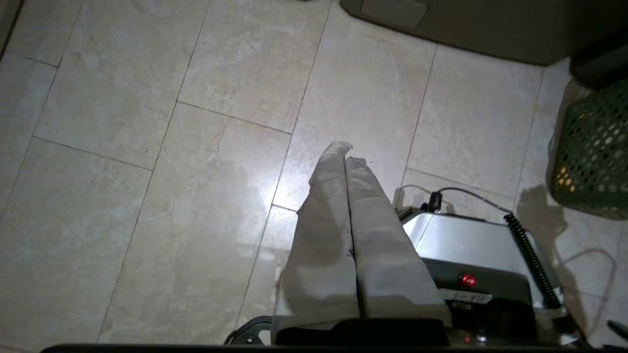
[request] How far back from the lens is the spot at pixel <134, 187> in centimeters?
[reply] 91.3
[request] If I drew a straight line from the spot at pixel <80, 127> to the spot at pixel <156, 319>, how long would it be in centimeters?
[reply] 59.1
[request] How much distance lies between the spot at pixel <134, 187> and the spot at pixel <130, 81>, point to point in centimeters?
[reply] 31.2
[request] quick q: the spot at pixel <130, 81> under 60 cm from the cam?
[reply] No.
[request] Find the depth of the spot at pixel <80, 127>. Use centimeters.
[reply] 91.9
